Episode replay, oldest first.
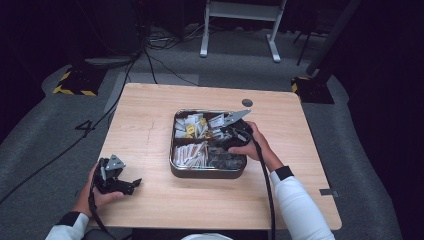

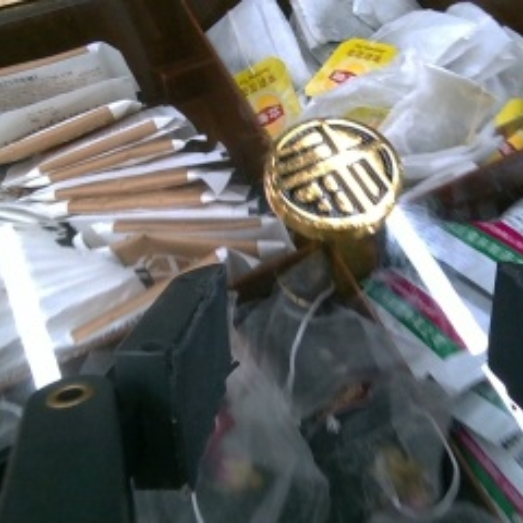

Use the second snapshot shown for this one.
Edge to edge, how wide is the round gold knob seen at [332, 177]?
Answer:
3.1 cm.
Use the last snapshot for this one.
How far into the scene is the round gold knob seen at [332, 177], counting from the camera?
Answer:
11.0 cm.
